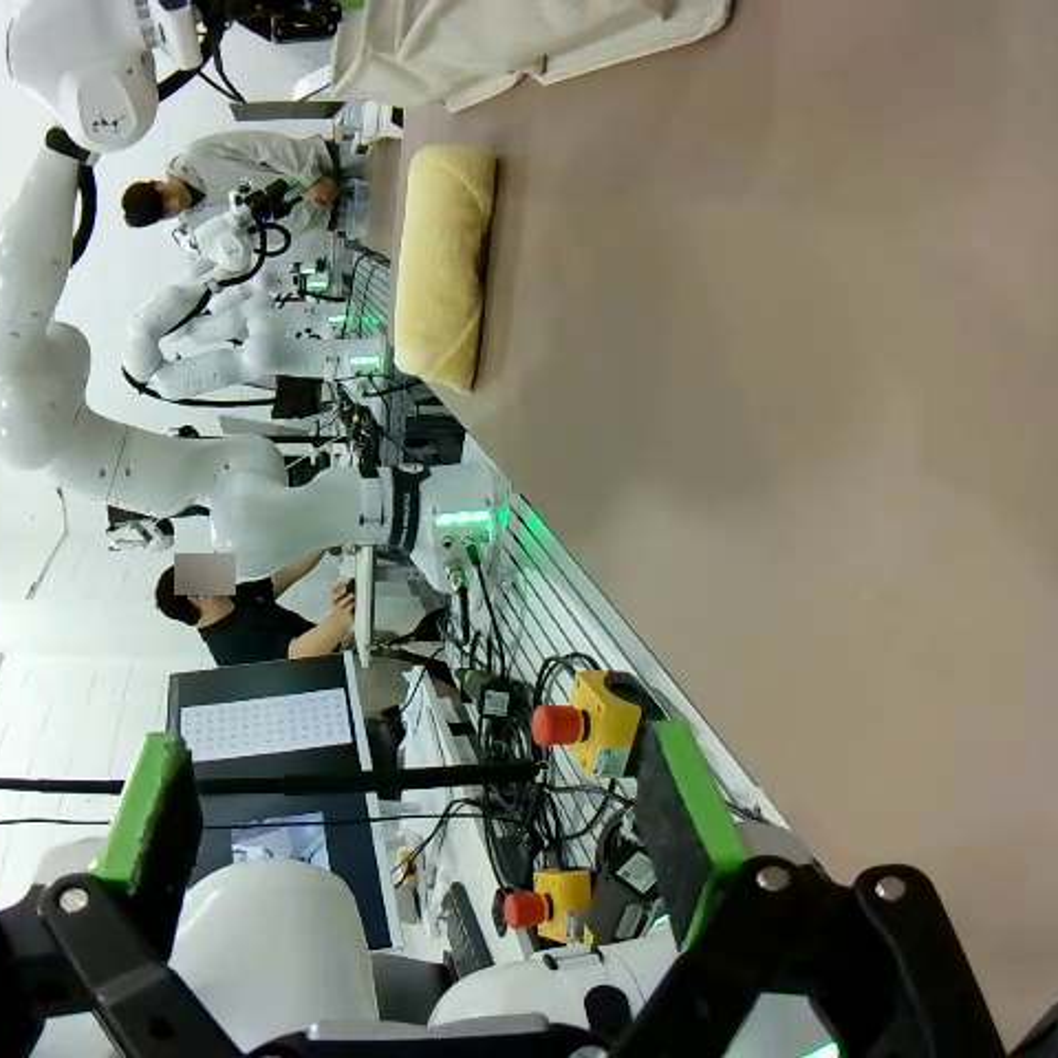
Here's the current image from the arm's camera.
Q1. Can the hand, opened 0.13 meters, get around the yellow towel?
A1. yes

Q2. Distance of the yellow towel from the lens?
A2. Looks like 0.675 meters.

